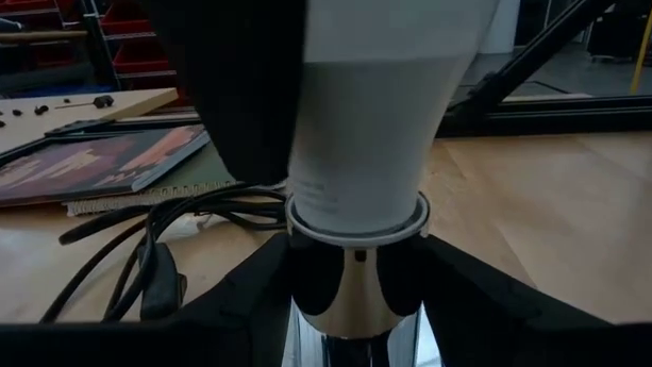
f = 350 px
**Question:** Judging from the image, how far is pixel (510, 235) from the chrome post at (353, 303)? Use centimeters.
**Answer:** Roughly 17.3 centimeters.

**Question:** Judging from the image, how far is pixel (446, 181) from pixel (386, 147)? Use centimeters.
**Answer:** Roughly 24.0 centimeters.

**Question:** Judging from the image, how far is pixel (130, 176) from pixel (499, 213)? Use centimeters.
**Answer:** Roughly 29.4 centimeters.

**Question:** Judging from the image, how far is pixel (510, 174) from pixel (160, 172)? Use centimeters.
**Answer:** Roughly 30.5 centimeters.

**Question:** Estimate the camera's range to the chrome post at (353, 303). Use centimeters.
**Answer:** The chrome post at (353, 303) sits about 8.8 centimeters away.

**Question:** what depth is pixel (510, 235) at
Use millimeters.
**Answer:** Roughly 221 millimeters.

